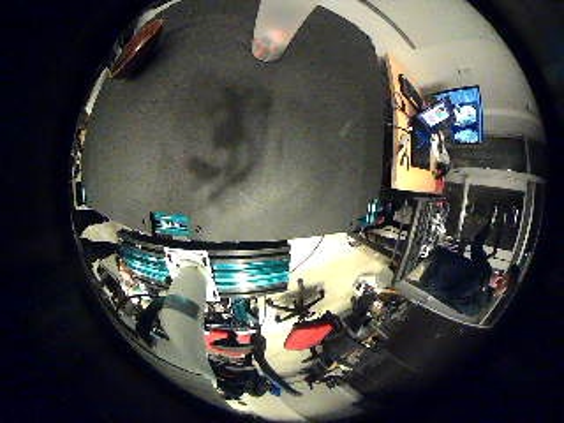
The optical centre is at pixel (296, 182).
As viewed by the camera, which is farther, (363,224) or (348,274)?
(348,274)

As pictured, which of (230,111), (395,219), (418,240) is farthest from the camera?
(395,219)

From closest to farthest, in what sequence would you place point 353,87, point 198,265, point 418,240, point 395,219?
point 198,265 → point 353,87 → point 418,240 → point 395,219

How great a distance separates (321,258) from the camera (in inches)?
53.26

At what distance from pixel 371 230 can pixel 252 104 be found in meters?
1.56

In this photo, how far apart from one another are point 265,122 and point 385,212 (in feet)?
4.91

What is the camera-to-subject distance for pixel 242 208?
241mm

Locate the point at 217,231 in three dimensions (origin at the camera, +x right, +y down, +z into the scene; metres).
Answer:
(-0.168, 0.106, 0.222)

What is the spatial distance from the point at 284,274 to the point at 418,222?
0.56 m

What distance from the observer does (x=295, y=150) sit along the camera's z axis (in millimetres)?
280

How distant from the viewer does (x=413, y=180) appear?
544mm

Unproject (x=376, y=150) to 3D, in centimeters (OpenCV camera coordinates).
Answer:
(23.3, -8.7, 38.8)

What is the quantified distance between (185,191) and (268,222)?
0.17m

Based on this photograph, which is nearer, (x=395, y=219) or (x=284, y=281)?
(x=284, y=281)

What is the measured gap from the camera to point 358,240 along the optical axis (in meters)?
0.96

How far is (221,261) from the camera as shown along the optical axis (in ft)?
0.97

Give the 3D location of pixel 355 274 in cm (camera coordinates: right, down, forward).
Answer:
(75.4, 139.0, 158.3)

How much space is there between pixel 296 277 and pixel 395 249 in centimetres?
109.7

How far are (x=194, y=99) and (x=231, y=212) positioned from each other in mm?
237

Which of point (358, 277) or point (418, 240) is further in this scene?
point (358, 277)

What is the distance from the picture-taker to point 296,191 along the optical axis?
0.29 meters

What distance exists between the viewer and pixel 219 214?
0.22m

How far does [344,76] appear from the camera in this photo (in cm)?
32.5
